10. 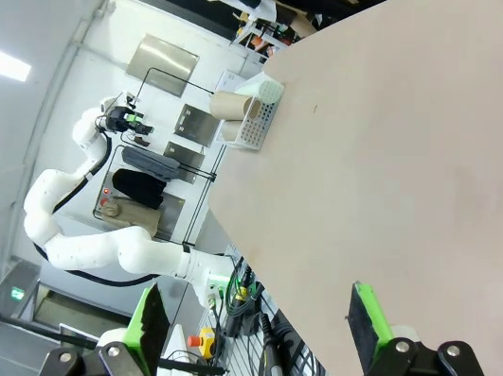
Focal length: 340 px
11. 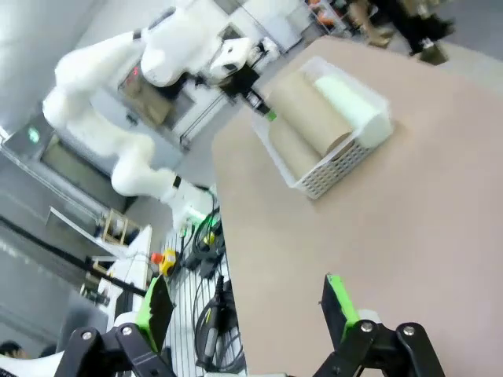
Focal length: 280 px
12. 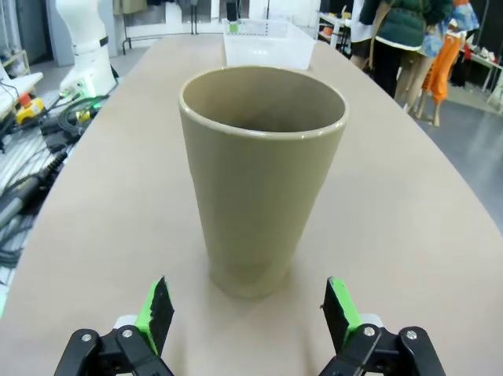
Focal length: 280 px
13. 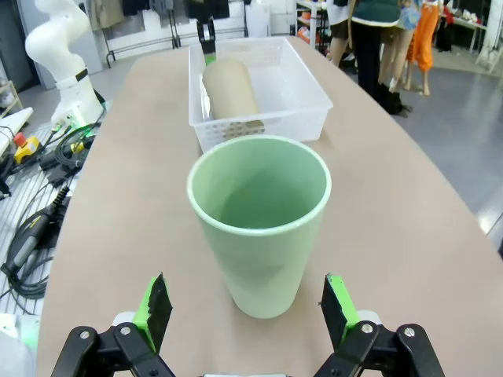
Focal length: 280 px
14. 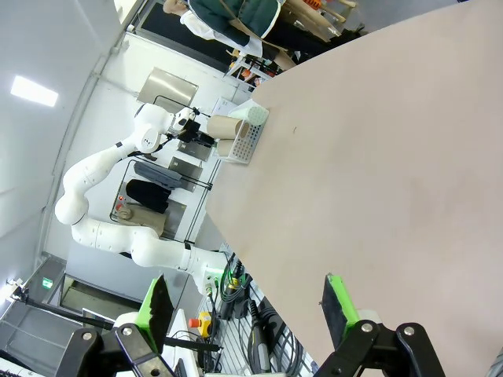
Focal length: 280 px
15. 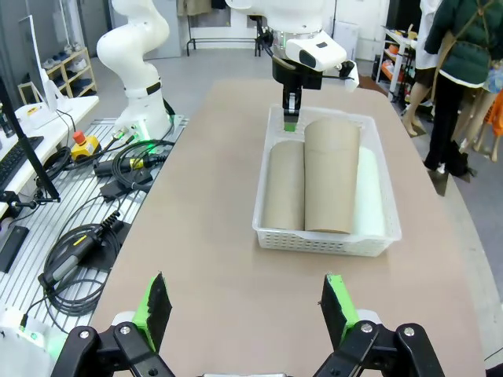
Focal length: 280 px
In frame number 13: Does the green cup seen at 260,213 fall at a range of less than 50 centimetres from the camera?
Yes.
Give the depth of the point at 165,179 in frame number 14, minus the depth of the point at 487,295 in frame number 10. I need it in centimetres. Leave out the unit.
373.4
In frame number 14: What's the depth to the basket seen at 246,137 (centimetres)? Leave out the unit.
84.7
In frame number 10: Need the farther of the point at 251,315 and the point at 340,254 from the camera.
point at 251,315
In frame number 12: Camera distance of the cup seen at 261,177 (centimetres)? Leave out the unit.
12.3
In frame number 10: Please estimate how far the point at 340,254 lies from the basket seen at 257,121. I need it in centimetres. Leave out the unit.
49.2
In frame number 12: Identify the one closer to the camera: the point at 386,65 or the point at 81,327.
point at 81,327
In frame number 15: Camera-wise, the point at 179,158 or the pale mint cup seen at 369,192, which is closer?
pale mint cup seen at 369,192
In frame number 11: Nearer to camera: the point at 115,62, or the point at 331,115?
point at 331,115
